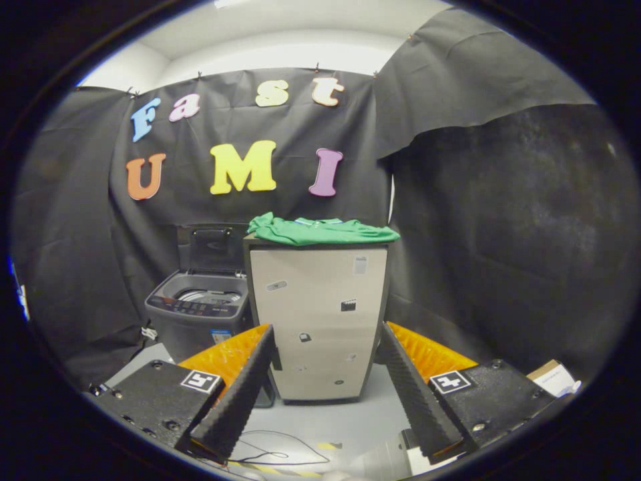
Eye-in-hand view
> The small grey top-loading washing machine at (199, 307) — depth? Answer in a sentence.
The estimated depth of the small grey top-loading washing machine at (199, 307) from the camera is 22.0 in.
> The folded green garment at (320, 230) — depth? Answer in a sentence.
The estimated depth of the folded green garment at (320, 230) from the camera is 22.1 in.
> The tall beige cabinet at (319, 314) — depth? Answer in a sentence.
The estimated depth of the tall beige cabinet at (319, 314) from the camera is 22.0 in.
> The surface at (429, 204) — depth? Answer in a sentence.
The estimated depth of the surface at (429, 204) from the camera is 31.4 in.
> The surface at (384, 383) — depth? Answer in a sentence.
The estimated depth of the surface at (384, 383) from the camera is 34.4 in.
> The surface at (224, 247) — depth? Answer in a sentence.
The estimated depth of the surface at (224, 247) from the camera is 31.1 in.
